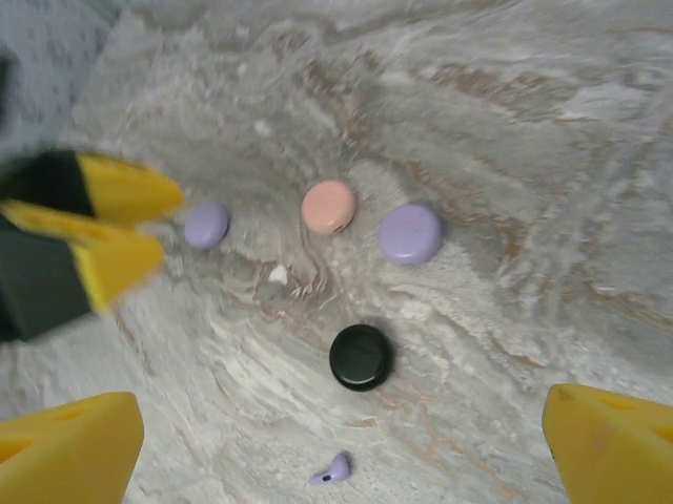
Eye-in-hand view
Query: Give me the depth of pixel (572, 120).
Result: 30.7 centimeters.
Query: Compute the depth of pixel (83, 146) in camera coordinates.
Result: 62.7 centimeters.
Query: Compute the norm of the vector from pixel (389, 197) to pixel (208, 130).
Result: 26.8 centimeters.
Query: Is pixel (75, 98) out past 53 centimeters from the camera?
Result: Yes.
